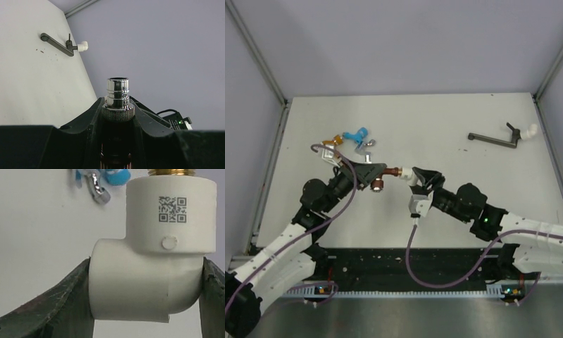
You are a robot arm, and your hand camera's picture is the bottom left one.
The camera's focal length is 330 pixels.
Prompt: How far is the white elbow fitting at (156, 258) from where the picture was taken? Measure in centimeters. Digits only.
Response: 12.2

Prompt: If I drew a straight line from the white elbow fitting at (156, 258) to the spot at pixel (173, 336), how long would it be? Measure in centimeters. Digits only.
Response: 48.4

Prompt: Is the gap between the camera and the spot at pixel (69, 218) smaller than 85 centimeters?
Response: Yep.

